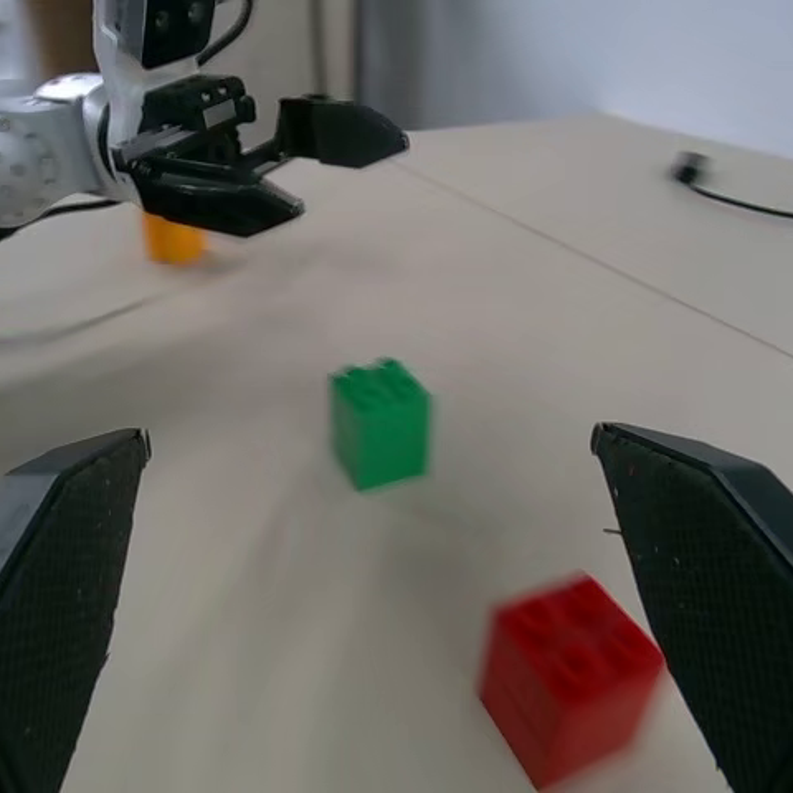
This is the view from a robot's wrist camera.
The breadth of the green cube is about 3.9 cm.
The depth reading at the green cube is 24.6 cm.
